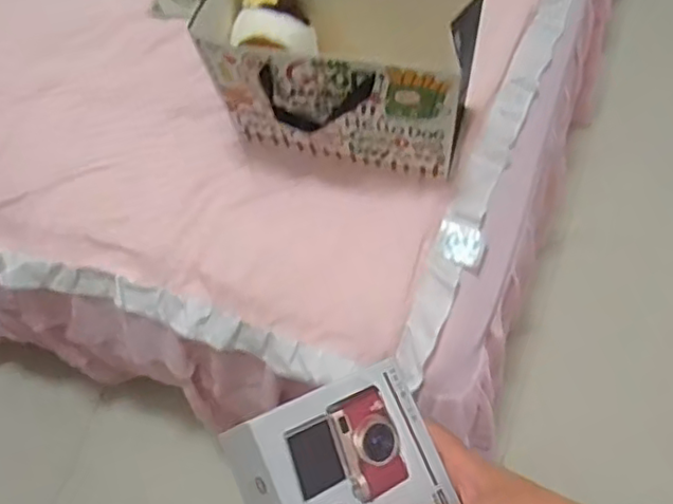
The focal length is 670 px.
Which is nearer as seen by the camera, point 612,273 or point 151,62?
point 151,62

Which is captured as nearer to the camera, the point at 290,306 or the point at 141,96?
the point at 290,306

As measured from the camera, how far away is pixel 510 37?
3.127 ft

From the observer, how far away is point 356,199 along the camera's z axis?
0.874 m

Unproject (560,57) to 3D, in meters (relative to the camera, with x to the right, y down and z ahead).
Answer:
(0.335, -0.291, 0.996)

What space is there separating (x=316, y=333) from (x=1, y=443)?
81.3cm

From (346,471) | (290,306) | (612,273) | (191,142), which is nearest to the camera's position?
(346,471)

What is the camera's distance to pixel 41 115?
37.59 inches

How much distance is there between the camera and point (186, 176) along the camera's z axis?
91.0 cm

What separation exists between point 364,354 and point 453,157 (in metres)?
0.298

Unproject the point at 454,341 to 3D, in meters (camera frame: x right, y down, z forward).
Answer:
(0.149, 0.114, 0.831)

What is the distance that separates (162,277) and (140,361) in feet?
0.603

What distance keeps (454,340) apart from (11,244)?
61.8 cm

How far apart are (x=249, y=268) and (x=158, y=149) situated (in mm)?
226

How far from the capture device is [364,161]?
0.885 meters

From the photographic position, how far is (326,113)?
0.782 m

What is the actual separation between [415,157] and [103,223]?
17.02 inches

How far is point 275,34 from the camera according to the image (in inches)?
30.52

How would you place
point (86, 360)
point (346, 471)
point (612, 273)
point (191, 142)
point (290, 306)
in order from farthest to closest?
point (612, 273) > point (86, 360) > point (191, 142) > point (290, 306) > point (346, 471)

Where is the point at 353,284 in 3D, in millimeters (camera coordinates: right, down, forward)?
(23, 42, 850)

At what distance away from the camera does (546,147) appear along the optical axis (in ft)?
3.223

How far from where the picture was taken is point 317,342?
838 millimetres

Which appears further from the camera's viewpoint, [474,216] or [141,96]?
[141,96]
